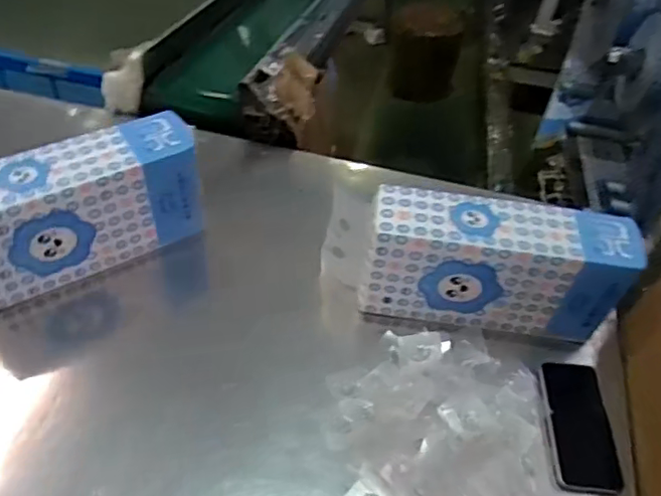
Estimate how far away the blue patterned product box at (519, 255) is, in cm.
75.4
